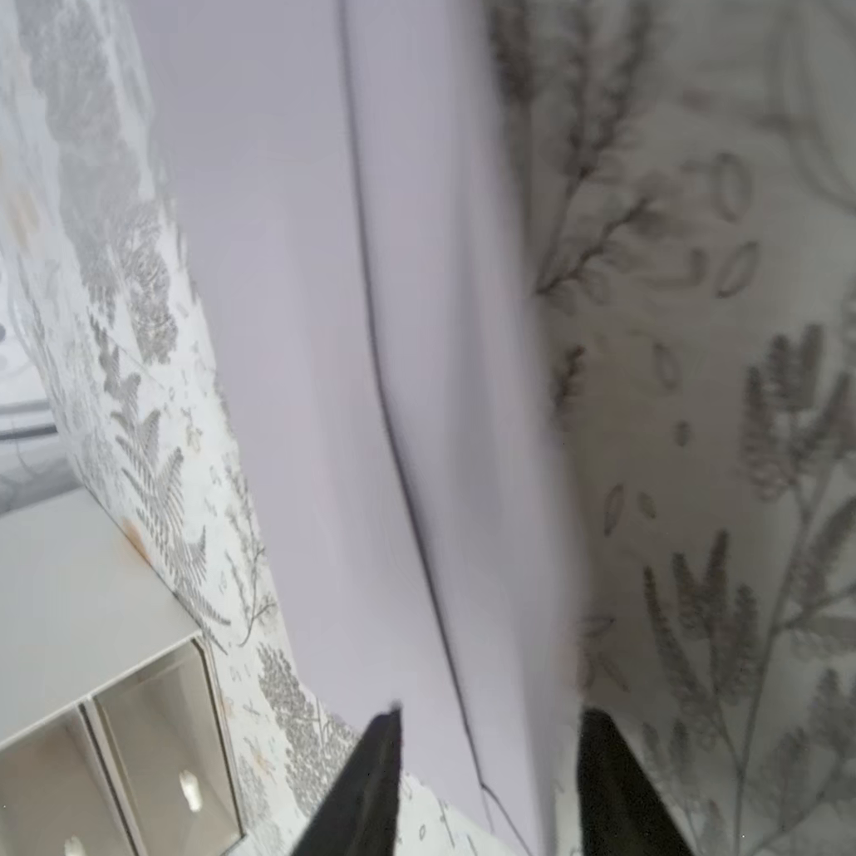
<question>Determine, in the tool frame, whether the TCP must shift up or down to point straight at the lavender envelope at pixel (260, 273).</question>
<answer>up</answer>
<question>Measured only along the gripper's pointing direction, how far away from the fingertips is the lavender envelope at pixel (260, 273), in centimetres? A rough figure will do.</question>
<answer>8 centimetres</answer>
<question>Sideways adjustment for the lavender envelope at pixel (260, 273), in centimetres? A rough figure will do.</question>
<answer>6 centimetres to the left</answer>
